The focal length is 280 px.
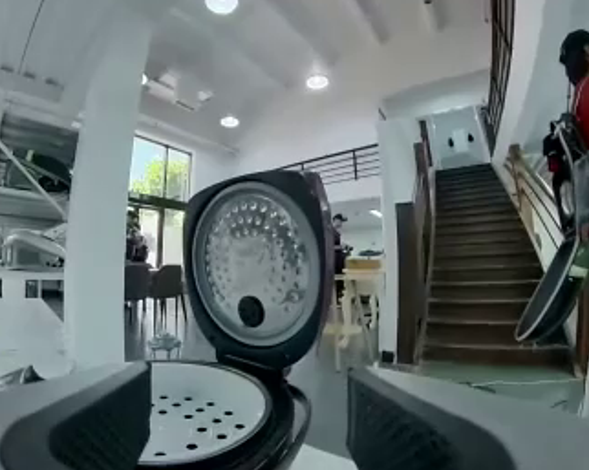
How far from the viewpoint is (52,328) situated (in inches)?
53.14

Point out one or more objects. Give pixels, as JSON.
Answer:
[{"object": "tray", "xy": [202, 416]}]

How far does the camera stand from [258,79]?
6.004 metres

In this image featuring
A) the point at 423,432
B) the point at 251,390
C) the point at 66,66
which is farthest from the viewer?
the point at 66,66

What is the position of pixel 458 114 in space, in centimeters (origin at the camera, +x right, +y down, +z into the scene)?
(365.3, -258.5, 549.1)

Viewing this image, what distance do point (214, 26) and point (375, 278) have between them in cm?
510.5

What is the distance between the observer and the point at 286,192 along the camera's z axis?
1.110 feet

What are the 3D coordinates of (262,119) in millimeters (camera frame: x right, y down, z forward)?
(-842, -3259, 7401)

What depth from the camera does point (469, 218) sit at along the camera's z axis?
368.7cm

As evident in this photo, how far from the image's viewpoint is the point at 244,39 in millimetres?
4712

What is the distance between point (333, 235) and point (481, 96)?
6.782 meters

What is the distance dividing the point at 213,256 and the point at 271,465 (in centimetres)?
30.5

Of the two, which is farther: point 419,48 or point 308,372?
point 419,48

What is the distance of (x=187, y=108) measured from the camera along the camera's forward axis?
6517mm

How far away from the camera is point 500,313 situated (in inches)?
86.90

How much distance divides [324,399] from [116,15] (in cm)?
281.4

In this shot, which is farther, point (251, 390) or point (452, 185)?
point (452, 185)

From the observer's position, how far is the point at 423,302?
2461mm
